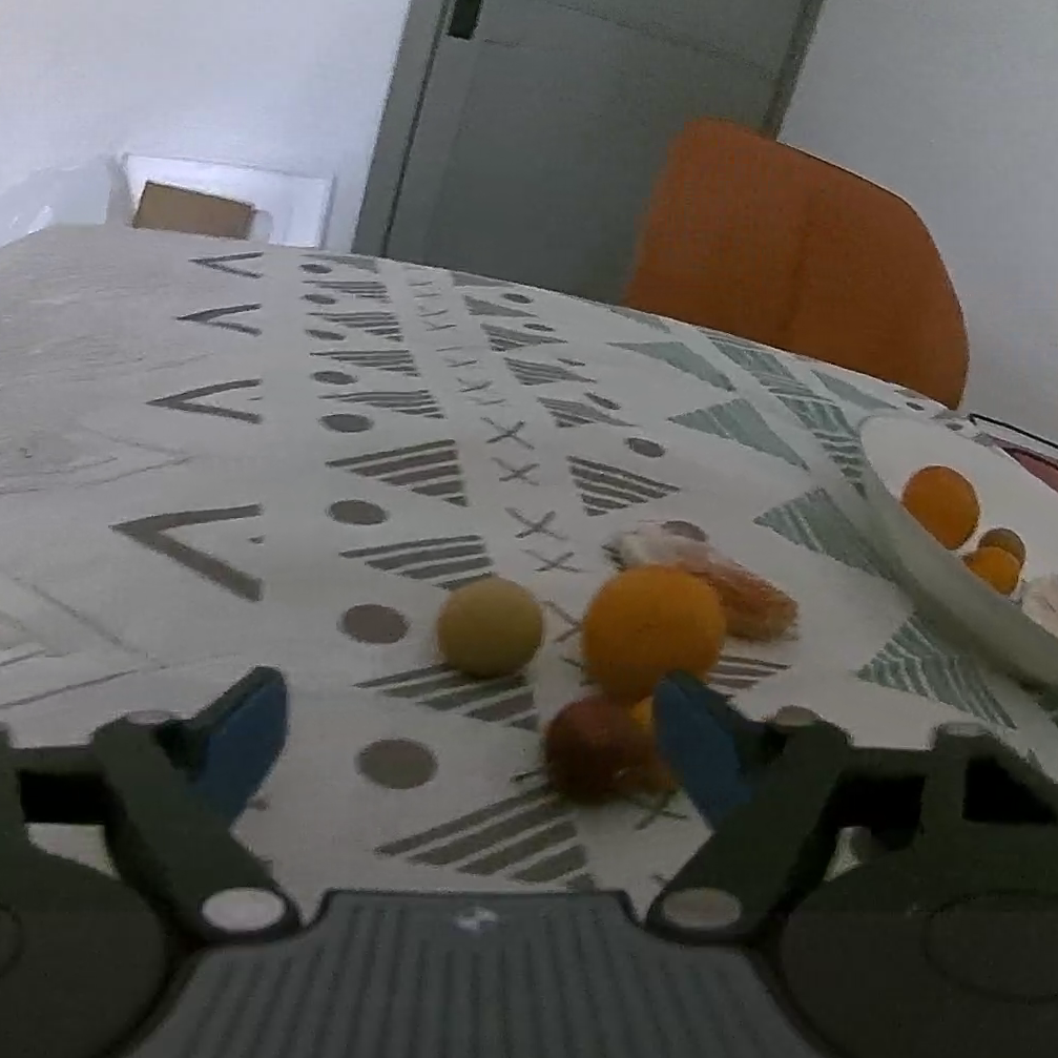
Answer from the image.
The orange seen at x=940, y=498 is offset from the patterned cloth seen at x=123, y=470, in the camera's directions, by 32.6 cm to the right, 0.9 cm down and 8.3 cm forward.
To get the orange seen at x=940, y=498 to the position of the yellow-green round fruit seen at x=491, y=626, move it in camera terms 21.0 cm to the left, 3.2 cm down and 11.7 cm back.
